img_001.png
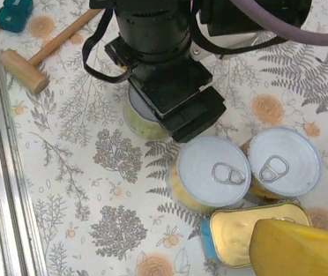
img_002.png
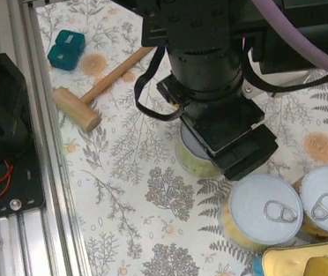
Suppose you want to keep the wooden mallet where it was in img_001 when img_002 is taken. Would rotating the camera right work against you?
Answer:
no
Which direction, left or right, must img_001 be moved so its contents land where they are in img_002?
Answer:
right
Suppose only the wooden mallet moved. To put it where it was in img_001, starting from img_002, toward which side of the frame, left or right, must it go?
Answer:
left
